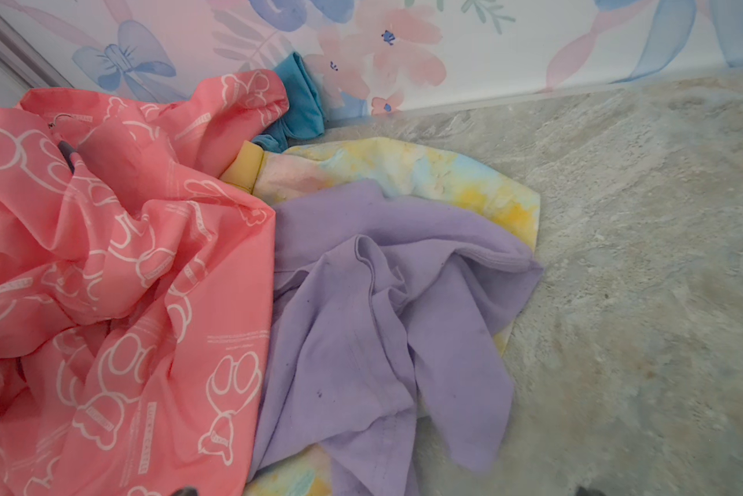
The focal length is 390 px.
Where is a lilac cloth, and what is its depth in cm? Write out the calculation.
Pixel: (402, 278)
Edge pixels: (270, 349), (506, 371)
Size in pixels = √((506 − 270)² + (371 − 349)²) = 237 px
Real size ≈ 14.8 cm
Distance = focal length × real size ÷ size in pixels = 390 × 14.8 ÷ 237 = 24.4 cm
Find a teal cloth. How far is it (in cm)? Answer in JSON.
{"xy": [302, 123], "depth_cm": 42.1}
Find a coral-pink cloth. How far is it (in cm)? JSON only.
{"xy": [66, 302], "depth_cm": 25.7}
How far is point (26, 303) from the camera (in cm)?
23.5
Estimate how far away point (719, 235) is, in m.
0.245
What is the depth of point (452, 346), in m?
0.234
